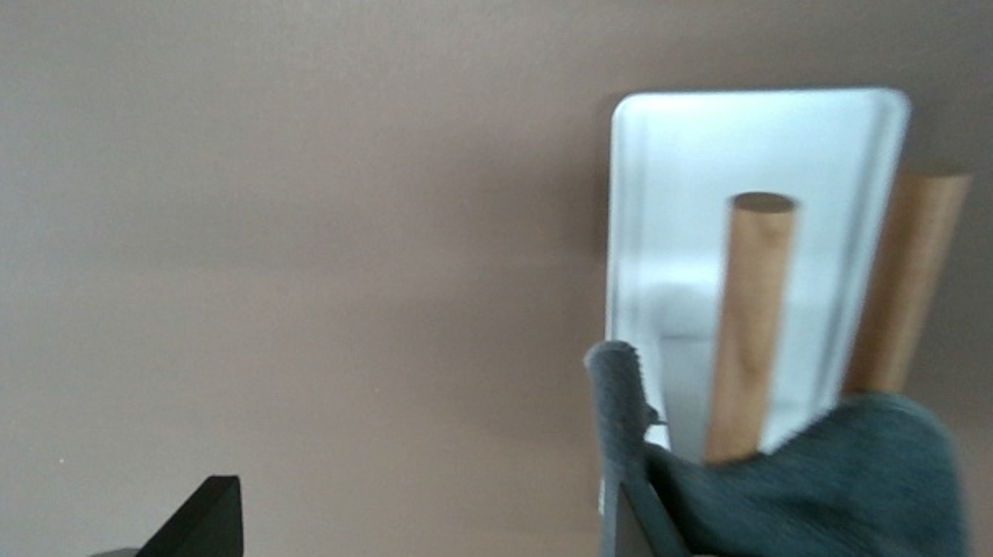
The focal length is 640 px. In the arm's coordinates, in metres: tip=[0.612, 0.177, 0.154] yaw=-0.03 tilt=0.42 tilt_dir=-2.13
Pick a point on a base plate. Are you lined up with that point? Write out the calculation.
Base plate: at (681, 170)
Where the gripper would land: (522, 264)
Gap right in the image ≈ 0.067 m
Gap up in the image ≈ 0.050 m
Image right, in the arm's axes = (cos(yaw), sin(yaw)) = (cos(-0.03), sin(-0.03)) = (1.000, -0.030)
Image up, in the arm's axes = (-sin(yaw), cos(yaw)) = (0.030, 1.000)
Move = gap right × image right + gap up × image up = 0.067 × (1.000, -0.030) + 0.050 × (0.030, 1.000) = (0.069, 0.048) m
New position = tip + move = (0.612, 0.177) + (0.069, 0.048) = (0.681, 0.225) m
Length of the move = √(0.069² + 0.048²) = 0.084 m
Lined up (within 0.02 m)? 0.084 ≥ 0.02, so no
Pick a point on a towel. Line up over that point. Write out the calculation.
Towel: at (835, 506)
Where the gripper would land: (522, 264)
Gap right in the image ≈ 0.100 m
Gap up in the image ≈ 0.005 m (as if seen from straight overhead; perspective puts the point's pixel below the landing spot)
Image right, in the arm's axes = (cos(yaw), sin(yaw)) = (cos(-0.03), sin(-0.03)) = (1.000, -0.030)
Image up, in the arm's axes = (-sin(yaw), cos(yaw)) = (0.030, 1.000)
Move = gap right × image right + gap up × image up = 0.100 × (1.000, -0.030) + 0.005 × (0.030, 1.000) = (0.100, 0.002) m
New position = tip + move = (0.612, 0.177) + (0.100, 0.002) = (0.712, 0.179) m
Length of the move = √(0.100² + 0.002²) = 0.100 m
Lined up to begin with (within 0.02 m)? 0.100 ≥ 0.02, so no
